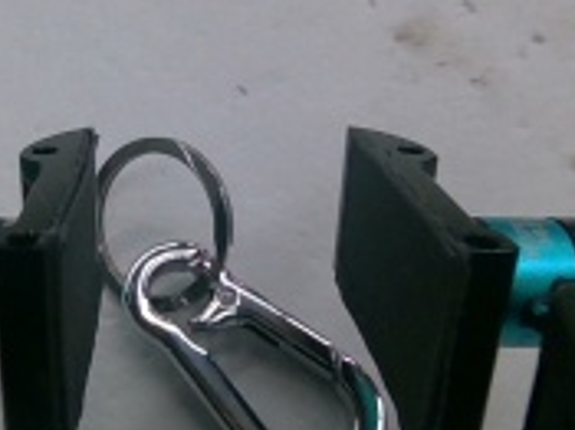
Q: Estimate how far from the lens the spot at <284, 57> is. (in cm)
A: roughly 15.7 centimeters
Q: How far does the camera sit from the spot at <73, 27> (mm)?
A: roughly 159 millimeters
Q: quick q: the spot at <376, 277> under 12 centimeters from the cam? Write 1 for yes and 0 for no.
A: 1
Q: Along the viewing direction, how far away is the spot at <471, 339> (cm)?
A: roughly 8.1 centimeters
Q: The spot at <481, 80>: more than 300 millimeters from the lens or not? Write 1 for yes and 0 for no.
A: 0
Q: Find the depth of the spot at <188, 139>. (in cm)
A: roughly 14.5 centimeters
